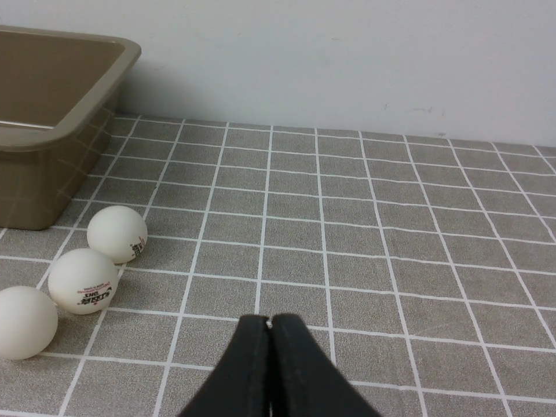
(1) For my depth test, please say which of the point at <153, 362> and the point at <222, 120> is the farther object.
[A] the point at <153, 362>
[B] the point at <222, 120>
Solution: [B]
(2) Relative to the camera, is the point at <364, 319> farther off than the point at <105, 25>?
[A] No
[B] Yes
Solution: [A]
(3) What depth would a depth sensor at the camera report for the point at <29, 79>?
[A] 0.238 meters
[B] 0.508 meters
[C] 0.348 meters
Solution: [B]
